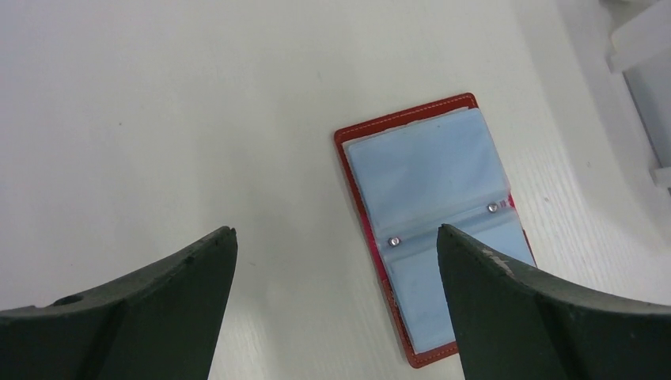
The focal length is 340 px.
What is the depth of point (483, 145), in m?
0.224
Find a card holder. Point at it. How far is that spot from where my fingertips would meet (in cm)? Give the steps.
Where the fingertips would meet: pixel (336, 233), depth ≈ 14.9 cm
Card holder: pixel (427, 180), depth ≈ 22.1 cm
Ahead = object depth − fingertip depth = 22.1 − 14.9 = 7.2 cm
Right of the fingertips ≈ 5.8 cm
Down from the fingertips ≈ -2.6 cm
Distance = √(ahead² + right² + down²) = √(7.2² + 5.8² + (-2.6)²) = 9.6 cm
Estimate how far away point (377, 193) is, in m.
0.220
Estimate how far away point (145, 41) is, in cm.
22.6
